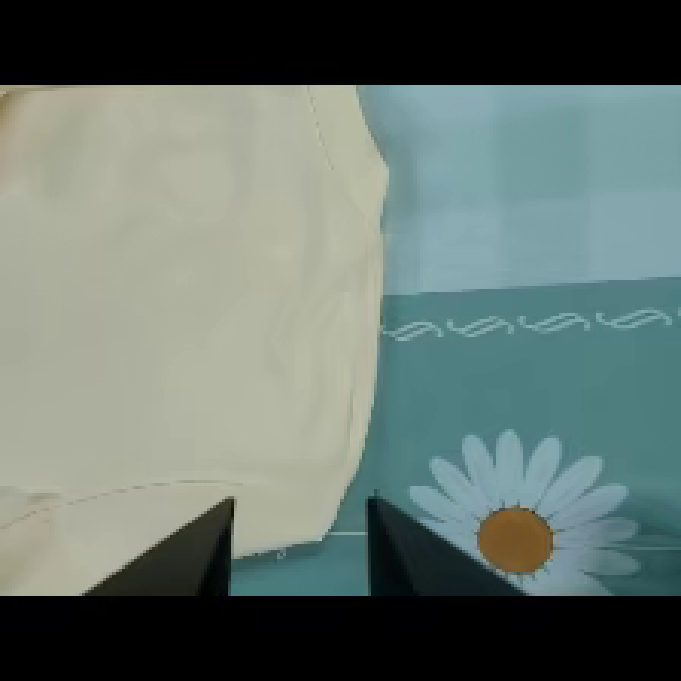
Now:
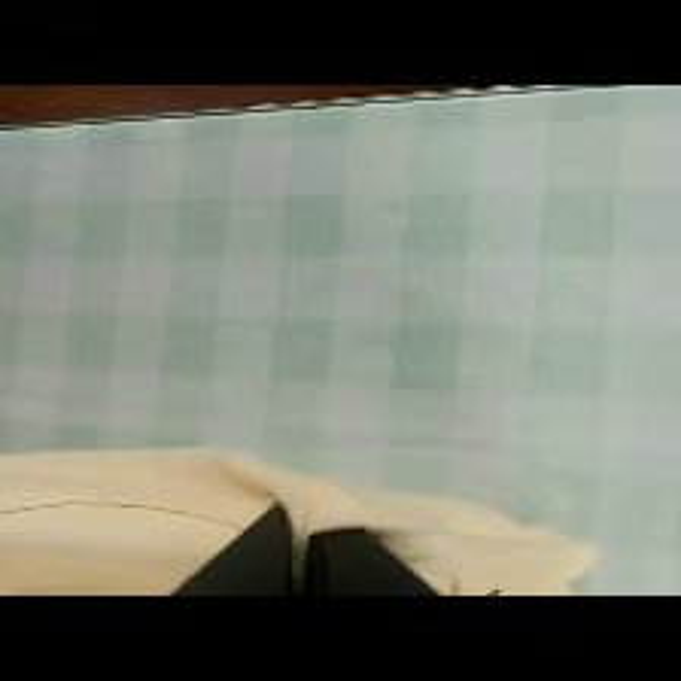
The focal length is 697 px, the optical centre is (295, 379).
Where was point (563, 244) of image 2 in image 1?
out of view
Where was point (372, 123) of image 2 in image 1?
out of view
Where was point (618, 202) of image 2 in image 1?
out of view
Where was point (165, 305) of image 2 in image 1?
out of view
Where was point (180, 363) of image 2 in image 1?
out of view
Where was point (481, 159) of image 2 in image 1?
out of view
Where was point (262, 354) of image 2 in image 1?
out of view
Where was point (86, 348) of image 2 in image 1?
out of view
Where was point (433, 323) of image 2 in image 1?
out of view
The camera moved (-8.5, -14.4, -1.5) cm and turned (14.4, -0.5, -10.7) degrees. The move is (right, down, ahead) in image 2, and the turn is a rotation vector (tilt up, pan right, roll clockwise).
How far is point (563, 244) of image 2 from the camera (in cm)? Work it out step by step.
Same point in image 1: out of view, so can't triangulate
Estimated depth ≈ 39.6 cm
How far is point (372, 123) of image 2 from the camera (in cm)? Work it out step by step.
Same point in image 1: out of view, so can't triangulate
Estimated depth ≈ 43.8 cm
